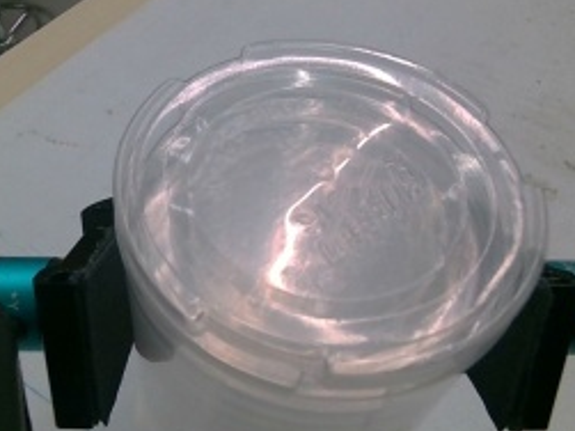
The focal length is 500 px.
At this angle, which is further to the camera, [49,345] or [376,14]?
[376,14]

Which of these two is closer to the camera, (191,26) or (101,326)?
(101,326)

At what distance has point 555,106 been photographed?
0.365 metres

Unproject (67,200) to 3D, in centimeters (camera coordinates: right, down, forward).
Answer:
(-12.8, -0.9, 27.8)

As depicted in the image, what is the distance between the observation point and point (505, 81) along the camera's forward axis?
37.7 centimetres

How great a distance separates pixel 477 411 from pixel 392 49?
0.882 feet

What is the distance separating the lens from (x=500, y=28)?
16.54 inches

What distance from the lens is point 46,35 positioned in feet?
1.329

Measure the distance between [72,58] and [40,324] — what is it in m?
0.333

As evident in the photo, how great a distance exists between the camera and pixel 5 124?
31.1cm

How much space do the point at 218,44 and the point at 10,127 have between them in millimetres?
163

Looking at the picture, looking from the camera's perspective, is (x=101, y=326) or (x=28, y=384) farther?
(x=28, y=384)

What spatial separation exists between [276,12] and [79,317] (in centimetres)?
38.2

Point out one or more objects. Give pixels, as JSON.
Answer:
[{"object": "clear plastic lid", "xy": [328, 214]}]

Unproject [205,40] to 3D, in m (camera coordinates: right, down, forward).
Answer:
(-0.065, -0.135, 0.382)

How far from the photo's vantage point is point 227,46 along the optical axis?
1.244 ft

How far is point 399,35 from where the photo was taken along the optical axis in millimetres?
403

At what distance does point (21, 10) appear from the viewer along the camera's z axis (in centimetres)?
126.3
